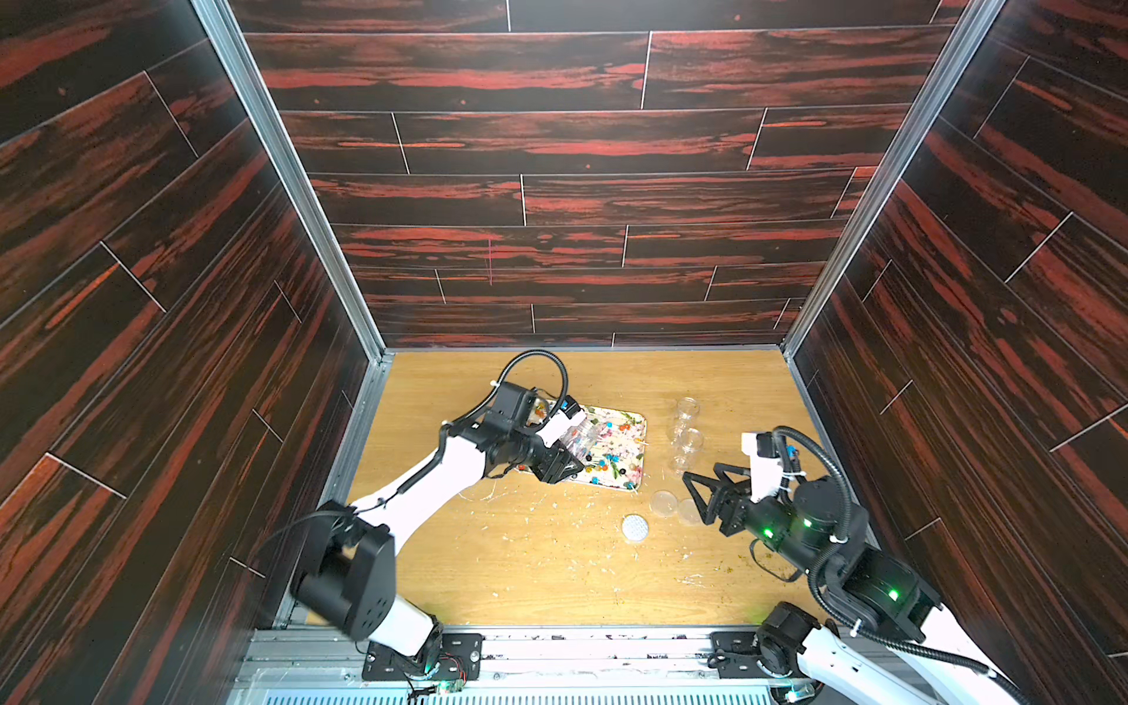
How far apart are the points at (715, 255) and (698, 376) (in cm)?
31.6
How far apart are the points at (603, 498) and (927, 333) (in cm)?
68.6
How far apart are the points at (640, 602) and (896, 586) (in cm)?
45.2
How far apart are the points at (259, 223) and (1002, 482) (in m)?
1.307
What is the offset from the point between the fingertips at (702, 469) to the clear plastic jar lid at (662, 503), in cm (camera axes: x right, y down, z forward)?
0.0, 12.1, 26.7
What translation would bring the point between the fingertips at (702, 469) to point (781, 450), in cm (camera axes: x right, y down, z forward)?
4.9, -4.9, -14.1
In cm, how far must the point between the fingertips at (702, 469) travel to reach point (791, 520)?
18.0
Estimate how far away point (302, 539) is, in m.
0.926
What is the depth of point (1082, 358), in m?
0.549
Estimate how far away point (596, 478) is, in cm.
96.0
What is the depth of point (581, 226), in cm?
94.5
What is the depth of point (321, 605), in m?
0.441
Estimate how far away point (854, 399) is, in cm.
98.2
